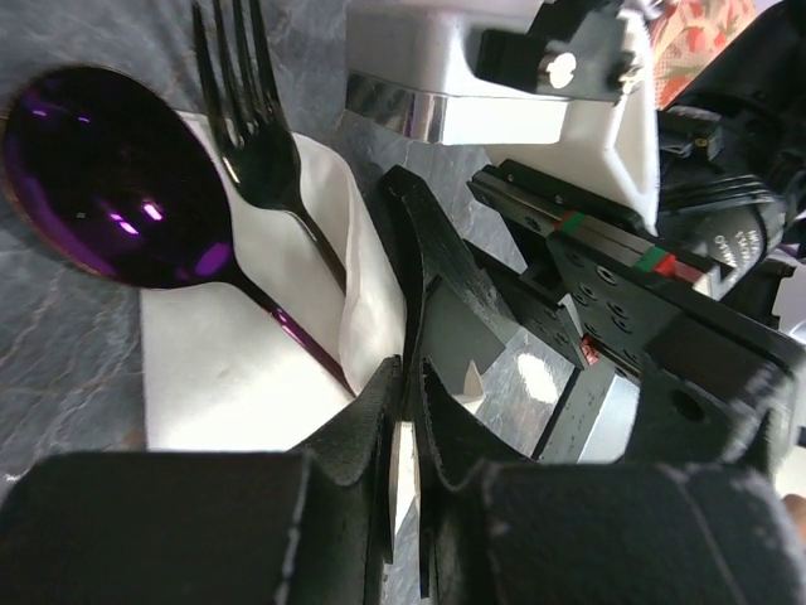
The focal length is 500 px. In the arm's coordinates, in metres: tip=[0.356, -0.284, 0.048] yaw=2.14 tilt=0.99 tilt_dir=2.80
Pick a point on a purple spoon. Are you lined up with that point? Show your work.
Purple spoon: pixel (105, 169)
Spot straight below the gripper: (321, 335)
Gap right in the picture ≈ -0.061 m
Gap up in the picture ≈ 0.060 m
Picture right, in the arm's axes = (cos(yaw), sin(yaw)) = (cos(2.14), sin(2.14)) = (-0.539, 0.842)
Picture up, in the arm's axes = (-sin(yaw), cos(yaw)) = (-0.842, -0.539)
Move = gap right × picture right + gap up × picture up = -0.061 × (-0.539, 0.842) + 0.060 × (-0.842, -0.539) = (-0.018, -0.084) m
Target = tip + move = (0.356, -0.284) + (-0.018, -0.084) = (0.338, -0.368) m
Length of the move = √((-0.018)² + (-0.084)²) = 0.086 m
Lined up (within 0.02 m)? 0.086 ≥ 0.02, so no
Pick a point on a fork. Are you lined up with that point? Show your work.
Fork: pixel (253, 138)
Spot straight below the gripper: (321, 335)
Gap right in the picture ≈ -0.021 m
Gap up in the picture ≈ 0.066 m
Picture right, in the arm's axes = (cos(yaw), sin(yaw)) = (cos(2.14), sin(2.14)) = (-0.539, 0.842)
Picture up, in the arm's axes = (-sin(yaw), cos(yaw)) = (-0.842, -0.539)
Move = gap right × picture right + gap up × picture up = -0.021 × (-0.539, 0.842) + 0.066 × (-0.842, -0.539) = (-0.044, -0.053) m
Target = tip + move = (0.356, -0.284) + (-0.044, -0.053) = (0.312, -0.337) m
Length of the move = √((-0.044)² + (-0.053)²) = 0.069 m
Lined up (within 0.02 m)? 0.069 ≥ 0.02, so no
